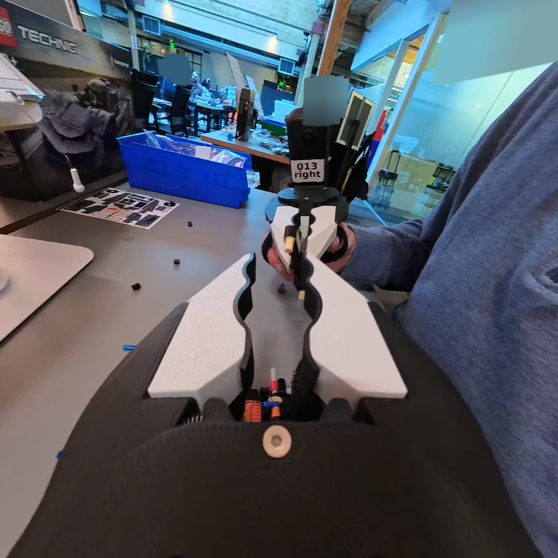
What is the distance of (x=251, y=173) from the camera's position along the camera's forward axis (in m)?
0.650

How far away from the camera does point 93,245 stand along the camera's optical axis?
0.356m

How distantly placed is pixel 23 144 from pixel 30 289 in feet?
0.906

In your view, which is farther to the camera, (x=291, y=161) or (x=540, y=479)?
(x=291, y=161)

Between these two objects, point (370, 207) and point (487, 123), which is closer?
point (487, 123)

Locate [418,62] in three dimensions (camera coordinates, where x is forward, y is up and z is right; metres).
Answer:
(3.241, 2.996, 1.933)

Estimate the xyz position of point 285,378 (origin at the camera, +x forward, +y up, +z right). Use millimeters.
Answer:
(250, -106, 7)

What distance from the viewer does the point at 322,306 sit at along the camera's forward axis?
9.1cm

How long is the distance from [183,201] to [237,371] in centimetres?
58.5

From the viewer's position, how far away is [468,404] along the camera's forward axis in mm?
218

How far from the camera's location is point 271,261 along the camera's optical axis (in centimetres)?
28.0

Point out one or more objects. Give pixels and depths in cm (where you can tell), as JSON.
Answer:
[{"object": "sticker sheet", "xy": [117, 207], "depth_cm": 46.7}, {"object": "beam", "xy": [299, 271]}, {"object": "blue sleeve", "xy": [483, 271], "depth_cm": 22.5}, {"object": "blue bin", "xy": [187, 175], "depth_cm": 55.0}]

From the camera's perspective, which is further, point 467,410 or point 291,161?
point 291,161

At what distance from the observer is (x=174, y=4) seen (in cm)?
498.5

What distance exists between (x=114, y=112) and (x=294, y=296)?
0.634 m

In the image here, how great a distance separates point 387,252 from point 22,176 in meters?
0.614

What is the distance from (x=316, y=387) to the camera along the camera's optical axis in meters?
0.072

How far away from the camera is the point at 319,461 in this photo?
0.046 m
